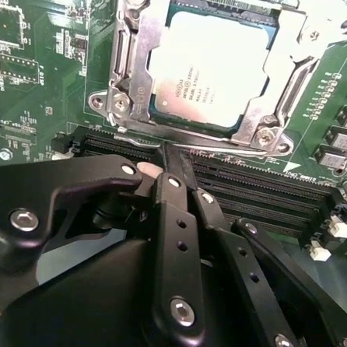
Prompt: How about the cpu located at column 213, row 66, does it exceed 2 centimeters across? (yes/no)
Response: yes

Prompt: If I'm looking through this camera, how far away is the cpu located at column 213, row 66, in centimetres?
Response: 12.8 centimeters

